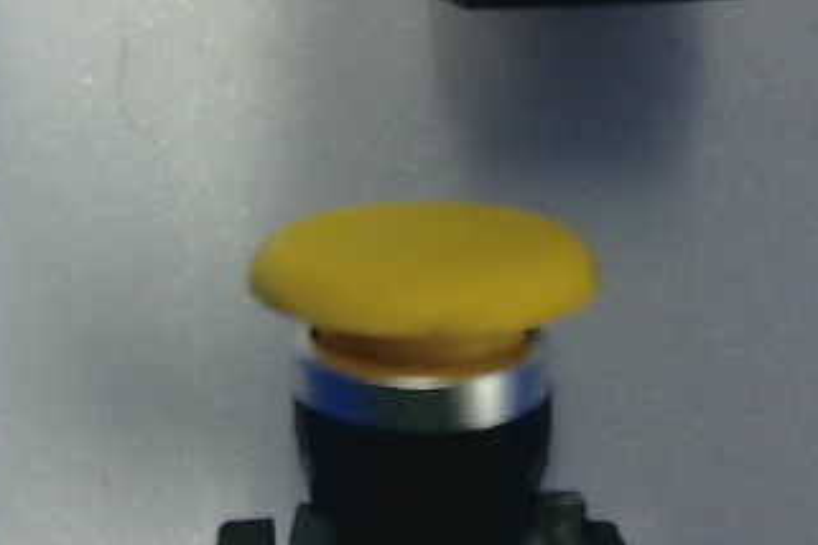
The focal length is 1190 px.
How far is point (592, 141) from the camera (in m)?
0.175
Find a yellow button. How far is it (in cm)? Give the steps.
Location: (452, 273)
Edge pixels: (251, 272), (595, 272)
Size in the image = 595 - 251 = 344 px
True size ≈ 4.3 cm
Depth = focal length × true size / size in the image = 1190 × 4.3 / 344 = 14.9 cm
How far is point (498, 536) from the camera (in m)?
0.134
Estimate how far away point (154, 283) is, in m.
0.180
